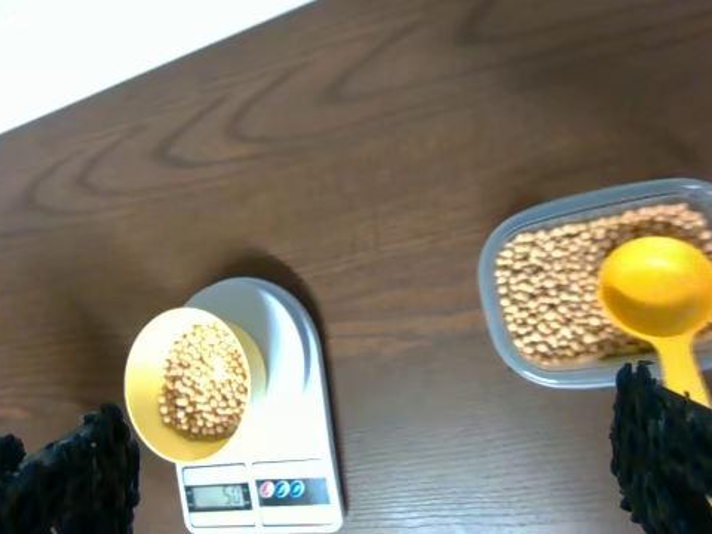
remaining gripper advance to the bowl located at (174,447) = 216 millimetres
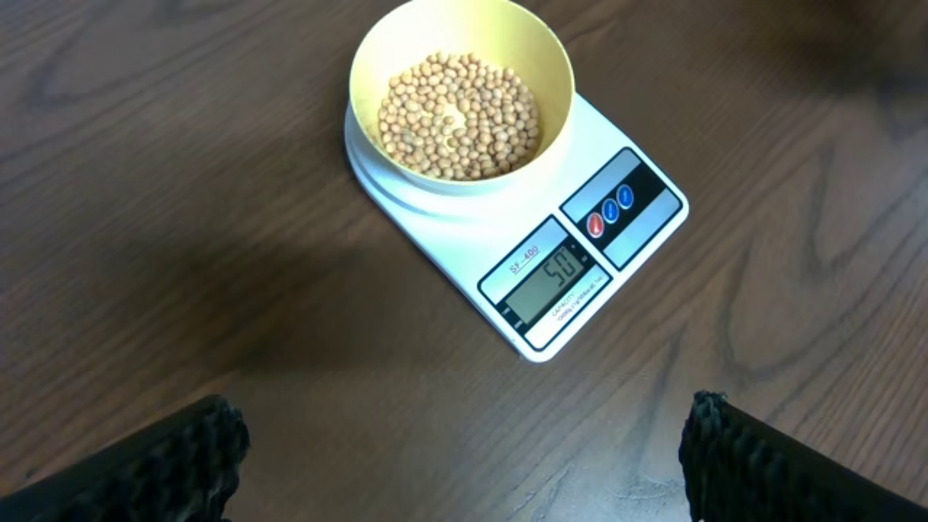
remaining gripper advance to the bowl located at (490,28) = 251 millimetres
